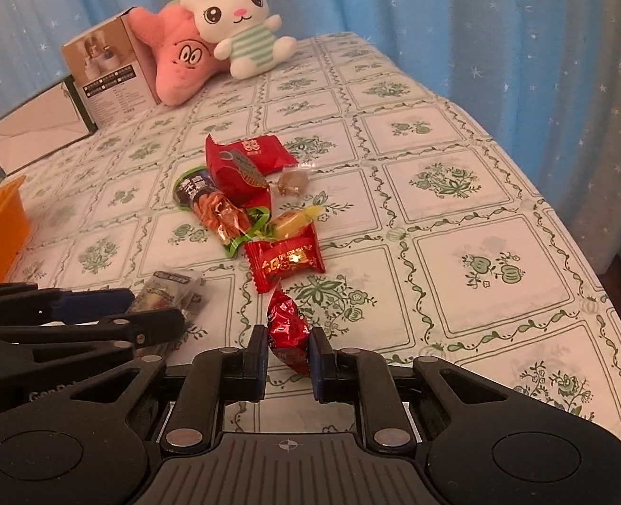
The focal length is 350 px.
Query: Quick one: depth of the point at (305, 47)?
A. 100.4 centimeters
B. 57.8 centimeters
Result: B.
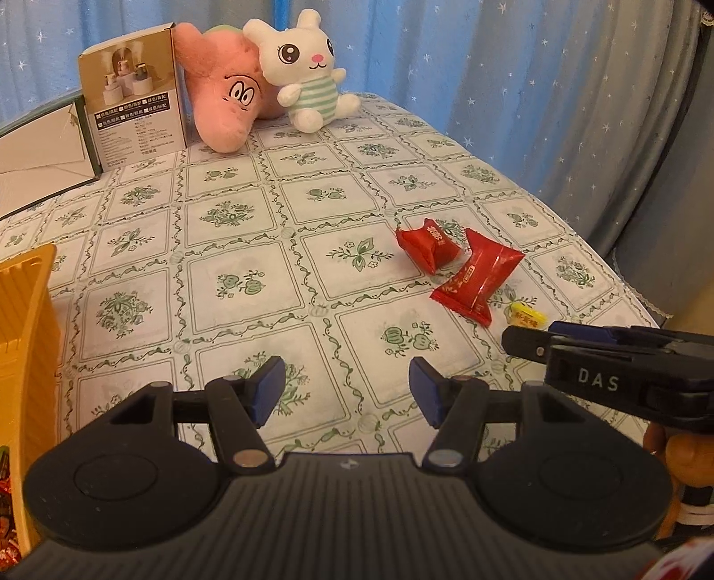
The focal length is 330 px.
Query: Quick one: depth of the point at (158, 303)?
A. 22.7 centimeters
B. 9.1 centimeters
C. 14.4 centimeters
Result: A.
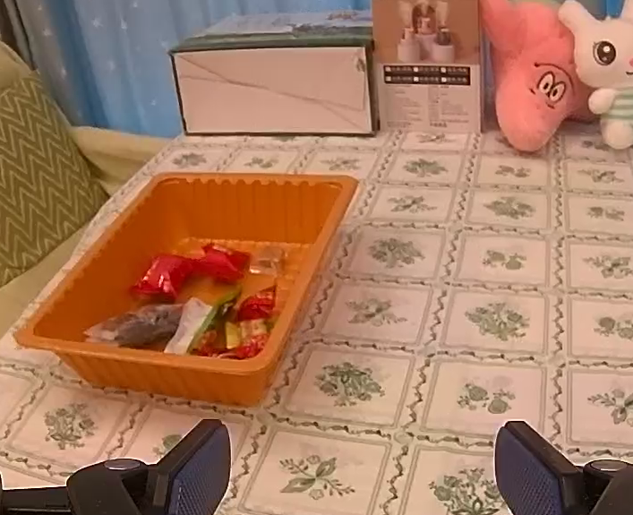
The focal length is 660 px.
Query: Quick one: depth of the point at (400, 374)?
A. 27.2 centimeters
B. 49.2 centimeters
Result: B.
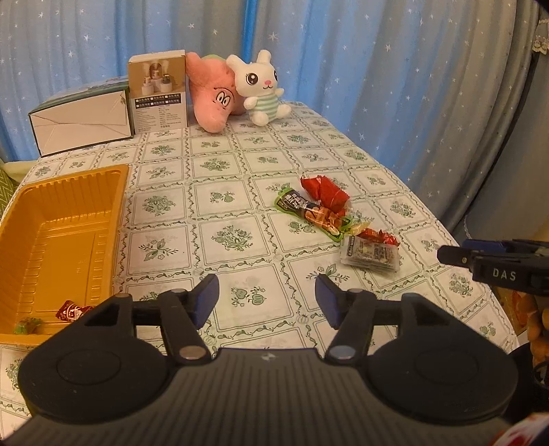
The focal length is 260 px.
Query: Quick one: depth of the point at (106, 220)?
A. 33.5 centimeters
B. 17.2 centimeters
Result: A.
